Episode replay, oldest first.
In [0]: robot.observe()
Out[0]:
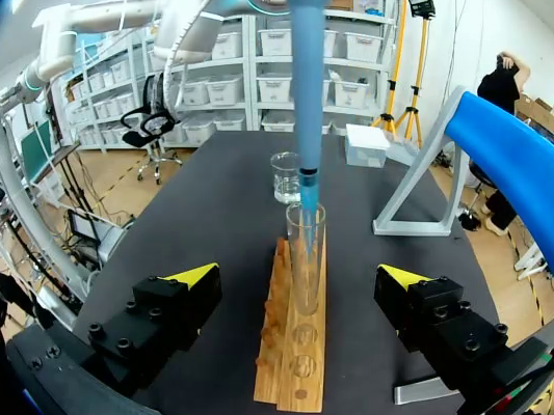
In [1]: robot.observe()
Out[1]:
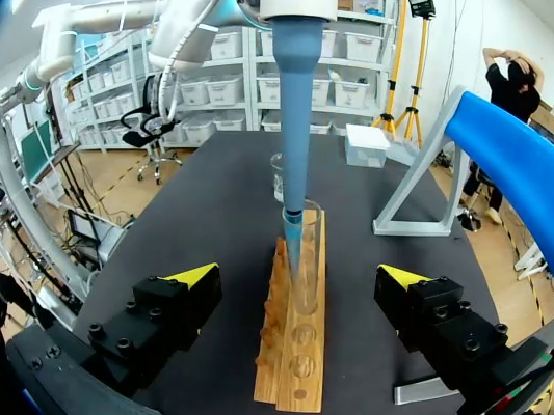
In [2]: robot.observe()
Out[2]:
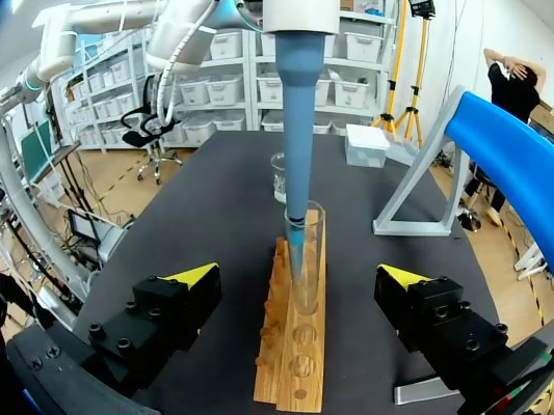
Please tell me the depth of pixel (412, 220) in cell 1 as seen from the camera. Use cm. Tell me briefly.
Pixel (412, 220) in cell 1 sits about 37.3 cm away.
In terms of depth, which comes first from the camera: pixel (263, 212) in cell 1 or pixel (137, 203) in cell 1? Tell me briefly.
Pixel (263, 212) in cell 1 is nearer.
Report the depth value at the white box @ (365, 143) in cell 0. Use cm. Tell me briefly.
I'd estimate 48.9 cm.
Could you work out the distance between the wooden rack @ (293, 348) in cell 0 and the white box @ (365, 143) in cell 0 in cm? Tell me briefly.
It's about 47.6 cm.
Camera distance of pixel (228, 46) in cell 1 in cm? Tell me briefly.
About 144.1 cm from the camera.
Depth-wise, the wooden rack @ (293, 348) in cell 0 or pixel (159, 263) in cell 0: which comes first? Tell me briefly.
Looks like the wooden rack @ (293, 348) in cell 0.
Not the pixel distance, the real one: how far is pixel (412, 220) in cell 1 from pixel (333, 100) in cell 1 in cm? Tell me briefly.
Best guess: 166.9 cm.
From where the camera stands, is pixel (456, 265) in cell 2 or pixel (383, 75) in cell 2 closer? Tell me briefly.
Pixel (456, 265) in cell 2, by the look of it.
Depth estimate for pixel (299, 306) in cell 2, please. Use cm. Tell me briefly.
18.2 cm, roughly.
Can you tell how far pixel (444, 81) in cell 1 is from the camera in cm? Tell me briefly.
I'd say 153.5 cm.
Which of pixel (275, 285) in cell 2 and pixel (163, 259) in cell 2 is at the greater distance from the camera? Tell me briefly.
That would be pixel (163, 259) in cell 2.
